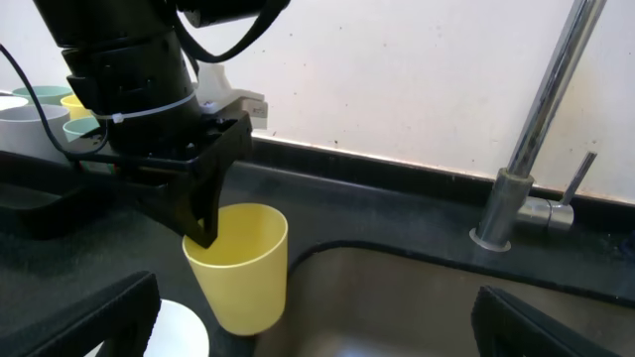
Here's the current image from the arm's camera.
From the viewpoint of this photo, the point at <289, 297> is 314mm away.
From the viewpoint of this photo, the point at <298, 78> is 483mm away.
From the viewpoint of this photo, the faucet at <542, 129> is 338mm away.
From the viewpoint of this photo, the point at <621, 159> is 437mm away.
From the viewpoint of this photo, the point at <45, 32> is 547mm away.
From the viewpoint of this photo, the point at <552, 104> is 329mm away.
